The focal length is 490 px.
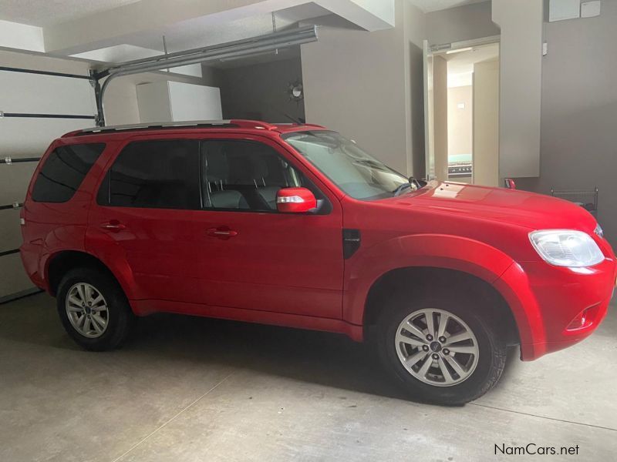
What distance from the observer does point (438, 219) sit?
8.65 ft

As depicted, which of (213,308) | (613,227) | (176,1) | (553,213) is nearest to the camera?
(553,213)

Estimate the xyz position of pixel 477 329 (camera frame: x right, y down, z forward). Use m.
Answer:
(0.91, 0.53, 2.61)

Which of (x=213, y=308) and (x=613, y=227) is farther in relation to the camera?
(x=613, y=227)

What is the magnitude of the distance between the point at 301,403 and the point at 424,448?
79cm

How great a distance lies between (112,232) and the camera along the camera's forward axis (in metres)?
3.50

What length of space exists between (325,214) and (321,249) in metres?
0.21

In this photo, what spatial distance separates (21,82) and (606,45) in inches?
262

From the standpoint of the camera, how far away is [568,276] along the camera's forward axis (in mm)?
2410

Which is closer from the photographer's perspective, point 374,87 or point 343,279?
point 343,279

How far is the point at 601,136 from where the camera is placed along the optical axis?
5.59 meters

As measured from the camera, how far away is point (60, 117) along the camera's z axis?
612 centimetres

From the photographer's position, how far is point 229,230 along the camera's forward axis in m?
3.13

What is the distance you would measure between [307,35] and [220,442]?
4005 mm

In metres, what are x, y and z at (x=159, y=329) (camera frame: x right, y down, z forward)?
(-1.32, 0.87, 4.29)

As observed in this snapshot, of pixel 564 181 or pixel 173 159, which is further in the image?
pixel 564 181

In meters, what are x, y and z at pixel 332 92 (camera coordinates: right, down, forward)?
(0.30, -1.77, 6.20)

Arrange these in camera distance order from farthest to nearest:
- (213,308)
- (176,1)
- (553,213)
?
(176,1), (213,308), (553,213)

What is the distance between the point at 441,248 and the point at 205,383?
1786mm

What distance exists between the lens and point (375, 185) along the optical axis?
320cm

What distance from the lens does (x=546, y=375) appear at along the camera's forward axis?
3039mm

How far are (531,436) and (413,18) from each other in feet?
16.3

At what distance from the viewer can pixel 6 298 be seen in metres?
5.59
